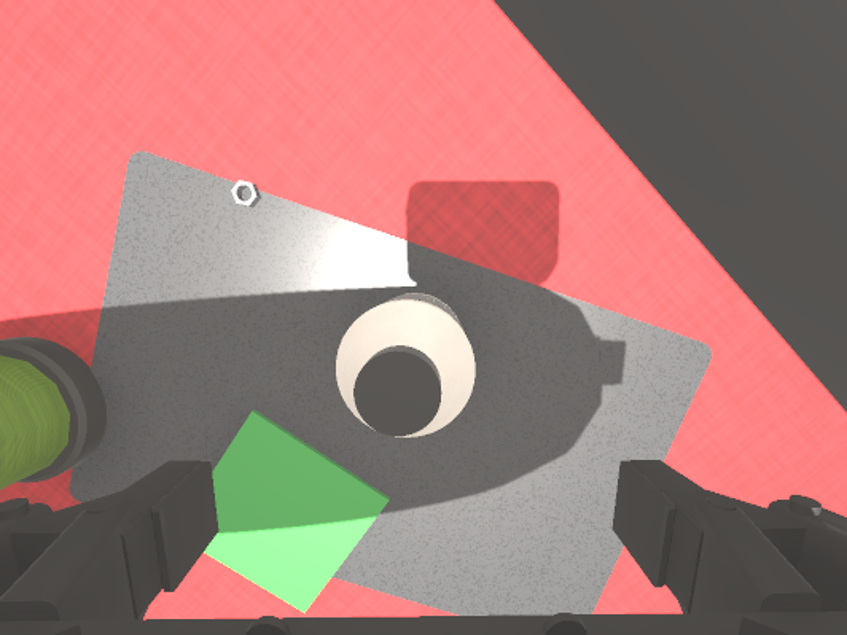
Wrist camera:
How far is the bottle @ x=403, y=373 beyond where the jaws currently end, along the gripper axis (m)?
0.053 m.
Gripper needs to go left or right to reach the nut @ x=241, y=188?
Left.
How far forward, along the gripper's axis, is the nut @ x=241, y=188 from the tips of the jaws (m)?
0.184 m.
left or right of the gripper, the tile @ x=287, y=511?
Left.
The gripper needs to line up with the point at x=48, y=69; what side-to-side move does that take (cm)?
Left by 20.6 cm.
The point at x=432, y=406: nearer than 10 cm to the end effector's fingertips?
Yes.
